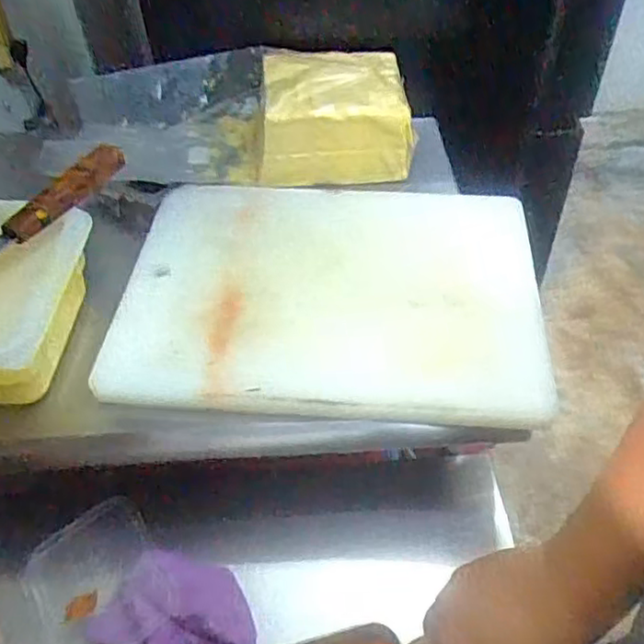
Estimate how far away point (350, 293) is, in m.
0.649
